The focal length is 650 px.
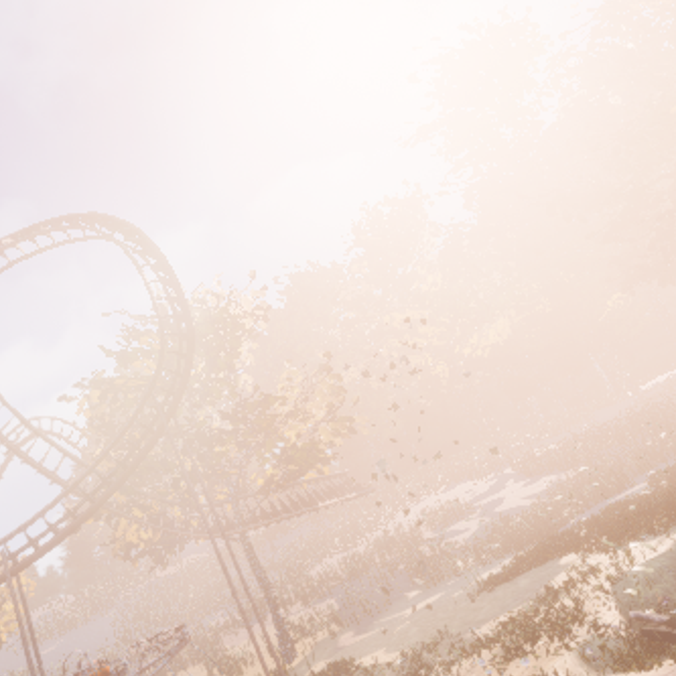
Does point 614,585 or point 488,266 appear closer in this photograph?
point 614,585

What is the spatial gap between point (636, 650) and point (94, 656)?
46868 mm

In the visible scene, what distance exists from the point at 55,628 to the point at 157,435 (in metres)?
54.0

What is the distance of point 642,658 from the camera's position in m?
14.8

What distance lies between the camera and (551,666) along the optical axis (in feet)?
54.1

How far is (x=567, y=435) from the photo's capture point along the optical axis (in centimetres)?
6307

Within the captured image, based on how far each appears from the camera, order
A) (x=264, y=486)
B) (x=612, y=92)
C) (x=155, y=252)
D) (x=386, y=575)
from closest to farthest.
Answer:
(x=155, y=252), (x=264, y=486), (x=386, y=575), (x=612, y=92)

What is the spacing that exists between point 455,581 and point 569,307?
38.8m

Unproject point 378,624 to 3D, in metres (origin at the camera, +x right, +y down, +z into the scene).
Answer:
(1.42, 13.64, 35.80)

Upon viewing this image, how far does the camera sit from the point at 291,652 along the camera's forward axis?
118 ft

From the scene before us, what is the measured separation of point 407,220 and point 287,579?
116 feet

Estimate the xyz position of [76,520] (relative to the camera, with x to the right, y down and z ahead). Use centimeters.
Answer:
(-1057, 716, 2586)

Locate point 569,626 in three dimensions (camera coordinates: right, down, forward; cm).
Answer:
(487, 622, 1725)

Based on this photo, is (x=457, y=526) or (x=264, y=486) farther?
(x=457, y=526)

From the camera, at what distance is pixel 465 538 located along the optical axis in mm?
44559

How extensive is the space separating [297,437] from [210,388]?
666 centimetres

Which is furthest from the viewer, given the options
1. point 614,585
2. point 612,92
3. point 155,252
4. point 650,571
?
point 612,92

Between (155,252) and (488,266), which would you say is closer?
(155,252)

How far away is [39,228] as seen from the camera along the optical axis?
97.4 feet

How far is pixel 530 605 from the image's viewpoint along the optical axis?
2144 cm

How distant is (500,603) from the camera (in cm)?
2523

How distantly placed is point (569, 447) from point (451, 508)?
30.9 feet

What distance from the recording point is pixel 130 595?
72.3 m
